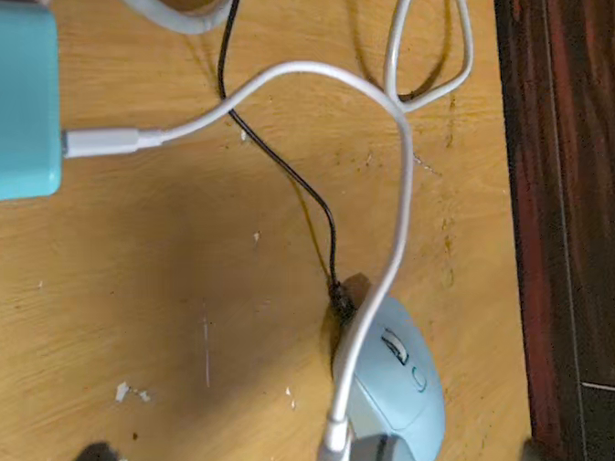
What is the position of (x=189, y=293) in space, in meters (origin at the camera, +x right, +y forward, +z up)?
(-0.047, 0.255, -0.022)

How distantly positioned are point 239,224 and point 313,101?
0.082m

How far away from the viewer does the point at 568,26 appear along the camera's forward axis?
21.54 inches

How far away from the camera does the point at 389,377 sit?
327 mm

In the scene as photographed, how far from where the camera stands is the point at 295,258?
1.023ft

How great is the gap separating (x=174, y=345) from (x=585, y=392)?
483 mm

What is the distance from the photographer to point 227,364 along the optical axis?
274 mm

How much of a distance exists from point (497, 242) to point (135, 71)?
395 millimetres

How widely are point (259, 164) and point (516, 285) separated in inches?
14.66

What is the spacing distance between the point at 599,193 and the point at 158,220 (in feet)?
1.504

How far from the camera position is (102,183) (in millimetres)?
219

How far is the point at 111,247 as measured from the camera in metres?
0.223

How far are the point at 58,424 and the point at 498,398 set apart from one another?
41.2cm

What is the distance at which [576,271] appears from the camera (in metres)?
0.590

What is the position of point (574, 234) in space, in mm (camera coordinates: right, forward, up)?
(248, 583, 1)

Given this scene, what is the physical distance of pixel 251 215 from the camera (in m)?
0.284

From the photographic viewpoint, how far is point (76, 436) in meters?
0.217

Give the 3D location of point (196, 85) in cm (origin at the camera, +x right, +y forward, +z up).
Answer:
(-4.6, 25.2, 5.8)
